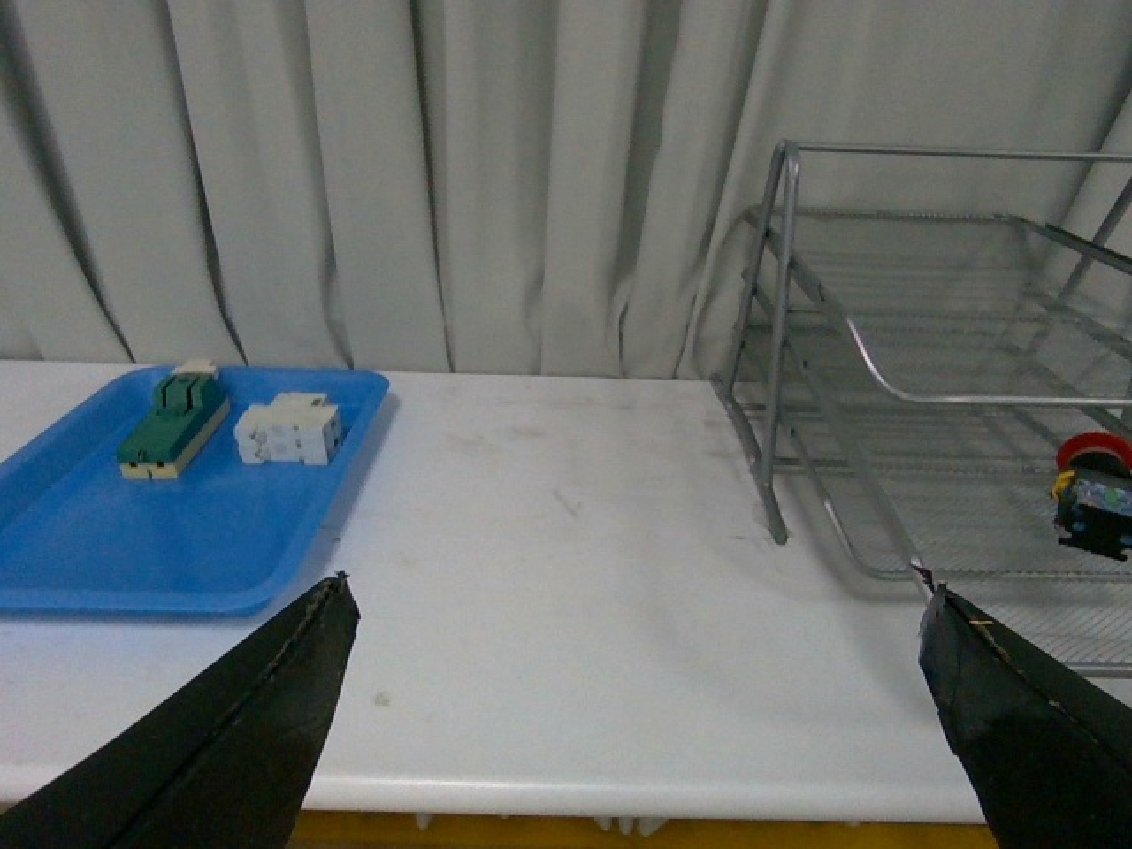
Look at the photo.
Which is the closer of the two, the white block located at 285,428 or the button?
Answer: Between the white block located at 285,428 and the button, the one that comes first in depth is the button.
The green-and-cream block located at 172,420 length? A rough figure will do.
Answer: From one end to the other, the green-and-cream block located at 172,420 is roughly 118 mm.
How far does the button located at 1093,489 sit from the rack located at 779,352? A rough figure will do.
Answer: The Euclidean distance from the rack to the button measures 211 mm.
